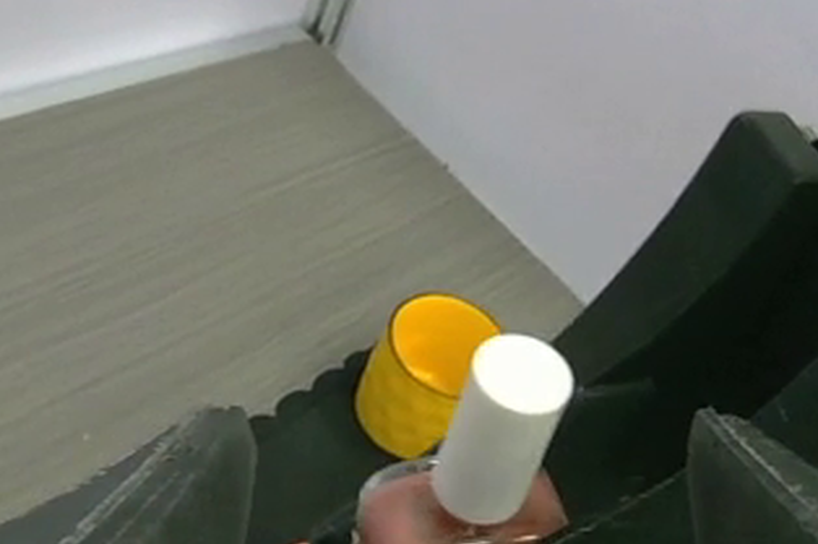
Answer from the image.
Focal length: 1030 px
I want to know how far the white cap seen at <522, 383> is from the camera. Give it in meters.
0.154 meters
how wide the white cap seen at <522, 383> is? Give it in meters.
0.015 meters
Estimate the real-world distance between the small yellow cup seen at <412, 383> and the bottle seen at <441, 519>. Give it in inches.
19.0 inches
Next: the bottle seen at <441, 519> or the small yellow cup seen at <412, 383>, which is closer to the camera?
the bottle
